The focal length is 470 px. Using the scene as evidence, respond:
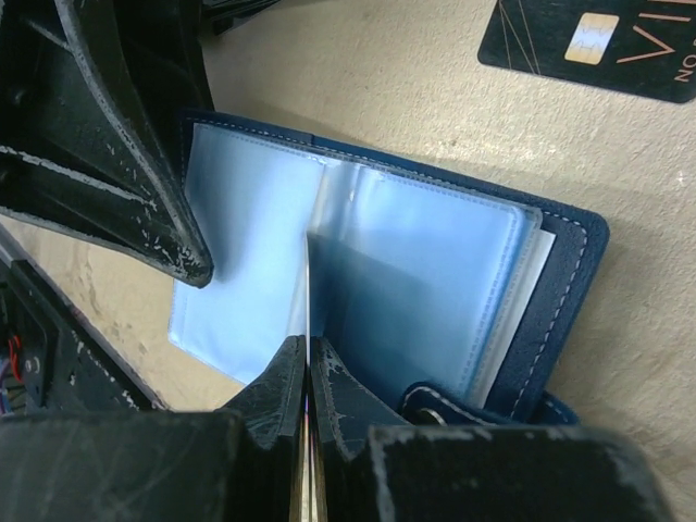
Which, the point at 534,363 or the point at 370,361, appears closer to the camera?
the point at 534,363

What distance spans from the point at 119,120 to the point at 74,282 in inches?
9.73

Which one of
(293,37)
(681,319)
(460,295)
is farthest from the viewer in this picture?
(293,37)

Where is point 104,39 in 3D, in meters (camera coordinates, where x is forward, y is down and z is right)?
(0.126, -0.061, -0.067)

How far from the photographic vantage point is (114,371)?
0.973 feet

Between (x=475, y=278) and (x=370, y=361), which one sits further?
(x=370, y=361)

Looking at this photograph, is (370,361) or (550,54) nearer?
(550,54)

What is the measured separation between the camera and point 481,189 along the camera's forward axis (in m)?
0.129

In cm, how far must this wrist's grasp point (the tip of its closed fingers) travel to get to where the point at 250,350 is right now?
4.0

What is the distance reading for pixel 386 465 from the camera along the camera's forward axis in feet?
0.103

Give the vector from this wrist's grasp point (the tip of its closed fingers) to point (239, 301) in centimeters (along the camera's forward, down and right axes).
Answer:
(3.1, -1.3, -2.9)

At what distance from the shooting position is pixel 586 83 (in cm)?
12.0

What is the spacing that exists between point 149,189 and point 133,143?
0.055ft

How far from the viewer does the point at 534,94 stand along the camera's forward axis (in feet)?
0.418

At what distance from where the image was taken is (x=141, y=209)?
0.511 ft

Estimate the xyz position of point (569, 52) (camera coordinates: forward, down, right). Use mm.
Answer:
(121, -52, 55)

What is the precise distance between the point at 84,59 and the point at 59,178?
1.94 inches

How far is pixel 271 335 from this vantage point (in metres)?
0.173

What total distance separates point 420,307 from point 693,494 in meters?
0.075

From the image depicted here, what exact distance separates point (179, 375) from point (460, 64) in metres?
0.201

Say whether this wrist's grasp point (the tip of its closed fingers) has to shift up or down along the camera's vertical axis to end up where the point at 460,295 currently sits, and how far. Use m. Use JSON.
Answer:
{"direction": "up", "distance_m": 0.019}

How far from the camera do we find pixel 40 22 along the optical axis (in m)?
0.123

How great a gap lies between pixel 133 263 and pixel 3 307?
0.203m

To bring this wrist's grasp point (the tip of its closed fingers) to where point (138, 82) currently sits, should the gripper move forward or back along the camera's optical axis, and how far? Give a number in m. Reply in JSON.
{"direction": "forward", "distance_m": 0.025}

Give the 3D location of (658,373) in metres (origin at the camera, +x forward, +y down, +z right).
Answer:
(0.113, 0.026, 0.071)

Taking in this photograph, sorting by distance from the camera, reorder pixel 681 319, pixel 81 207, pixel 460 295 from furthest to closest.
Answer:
pixel 81 207
pixel 460 295
pixel 681 319

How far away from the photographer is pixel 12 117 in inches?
5.40
